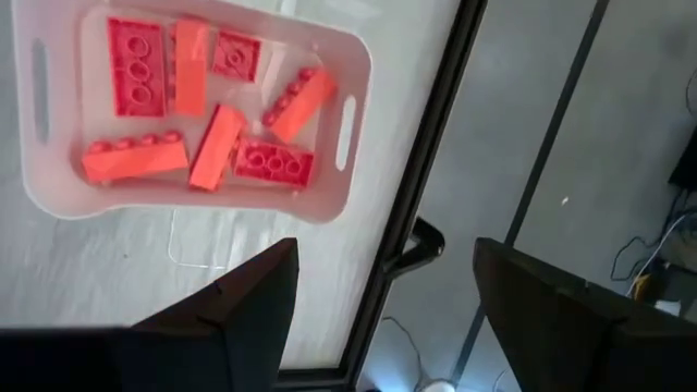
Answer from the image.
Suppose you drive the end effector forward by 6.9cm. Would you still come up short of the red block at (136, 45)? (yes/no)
Yes.

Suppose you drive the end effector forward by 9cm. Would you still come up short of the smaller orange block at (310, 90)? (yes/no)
Yes.

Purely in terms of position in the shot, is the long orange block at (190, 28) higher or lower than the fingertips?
Higher.

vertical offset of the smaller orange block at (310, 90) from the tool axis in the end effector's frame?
Up by 3.5cm.

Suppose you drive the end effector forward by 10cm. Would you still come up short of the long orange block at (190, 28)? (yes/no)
Yes.

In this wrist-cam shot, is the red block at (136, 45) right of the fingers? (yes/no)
No.

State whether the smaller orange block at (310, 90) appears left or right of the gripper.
Left.

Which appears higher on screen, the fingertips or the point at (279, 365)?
The fingertips.

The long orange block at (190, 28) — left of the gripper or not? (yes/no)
Yes.

